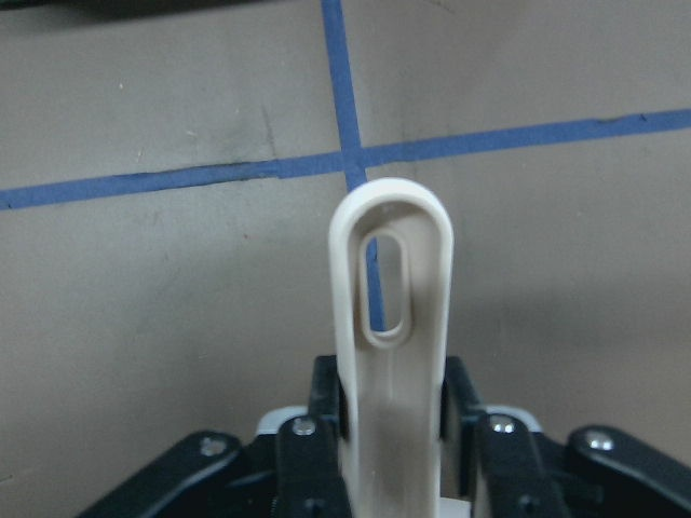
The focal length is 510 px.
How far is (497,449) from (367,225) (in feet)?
0.214

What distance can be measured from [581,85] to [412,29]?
87mm

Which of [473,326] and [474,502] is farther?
[473,326]

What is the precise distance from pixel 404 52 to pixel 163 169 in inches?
5.15

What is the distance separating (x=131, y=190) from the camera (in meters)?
0.246

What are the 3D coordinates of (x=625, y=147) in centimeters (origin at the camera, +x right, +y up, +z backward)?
(13.4, 5.4, -24.9)

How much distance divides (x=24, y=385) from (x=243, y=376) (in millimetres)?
109

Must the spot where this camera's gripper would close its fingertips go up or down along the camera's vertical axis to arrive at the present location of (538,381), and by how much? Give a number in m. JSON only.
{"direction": "down", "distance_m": 0.024}

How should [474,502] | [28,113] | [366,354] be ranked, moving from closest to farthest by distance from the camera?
1. [474,502]
2. [366,354]
3. [28,113]

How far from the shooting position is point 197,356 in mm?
250

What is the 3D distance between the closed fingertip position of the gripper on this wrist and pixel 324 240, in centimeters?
10.4

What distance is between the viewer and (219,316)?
0.818 ft

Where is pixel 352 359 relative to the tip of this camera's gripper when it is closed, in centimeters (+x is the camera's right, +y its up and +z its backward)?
(-1.2, 1.0, 1.7)

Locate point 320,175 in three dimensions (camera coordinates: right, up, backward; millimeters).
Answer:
(-17, 40, -247)

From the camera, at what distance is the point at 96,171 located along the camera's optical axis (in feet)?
0.807

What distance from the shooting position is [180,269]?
0.814 ft

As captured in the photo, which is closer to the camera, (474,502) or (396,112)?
(474,502)

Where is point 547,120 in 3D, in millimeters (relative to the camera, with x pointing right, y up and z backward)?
(95, 67, -248)

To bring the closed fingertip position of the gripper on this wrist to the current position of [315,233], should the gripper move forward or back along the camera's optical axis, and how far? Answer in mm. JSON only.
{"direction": "forward", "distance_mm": 89}

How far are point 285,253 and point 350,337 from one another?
11.5 cm

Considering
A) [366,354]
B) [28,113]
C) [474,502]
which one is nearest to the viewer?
[474,502]

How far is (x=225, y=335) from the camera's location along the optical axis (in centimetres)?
25.0

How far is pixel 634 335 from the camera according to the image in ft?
0.827

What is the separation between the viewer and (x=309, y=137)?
24.7 centimetres

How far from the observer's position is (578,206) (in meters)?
0.250

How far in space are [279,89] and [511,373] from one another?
0.182 meters
